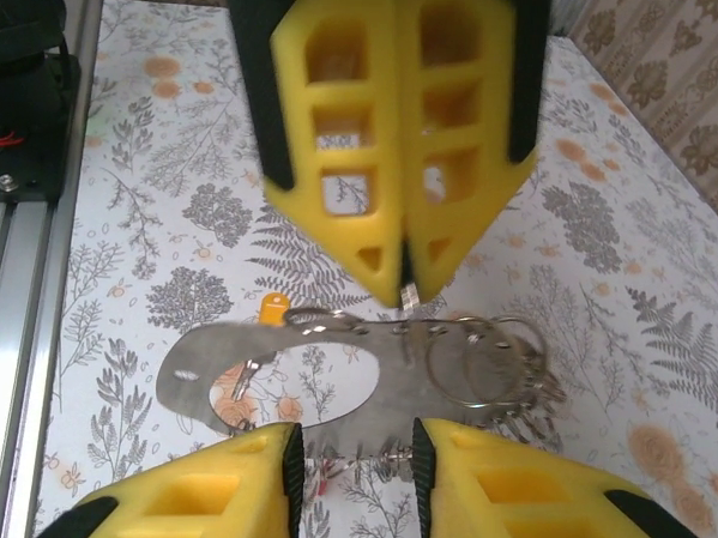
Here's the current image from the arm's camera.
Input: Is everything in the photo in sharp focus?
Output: No, the yellow gripper parts close to the camera look blurry, and the image is a little soft overall.
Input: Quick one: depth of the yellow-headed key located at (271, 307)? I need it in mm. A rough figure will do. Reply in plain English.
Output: The yellow-headed key located at (271, 307) sits about 371 mm away.
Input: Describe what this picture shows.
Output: Yellow gripper fingers with black edges are positioned around a flat grey metal piece with a large oval hole, with rings and keys on it, lying on a white surface printed with grey plants and orange flowers.
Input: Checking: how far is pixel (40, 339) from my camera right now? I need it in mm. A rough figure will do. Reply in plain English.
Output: Somewhere near 321 mm.
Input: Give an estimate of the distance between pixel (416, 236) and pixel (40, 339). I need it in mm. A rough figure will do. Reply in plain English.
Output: I get 333 mm.
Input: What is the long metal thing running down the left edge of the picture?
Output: It is a silver metal rail or bar with grooves along it.
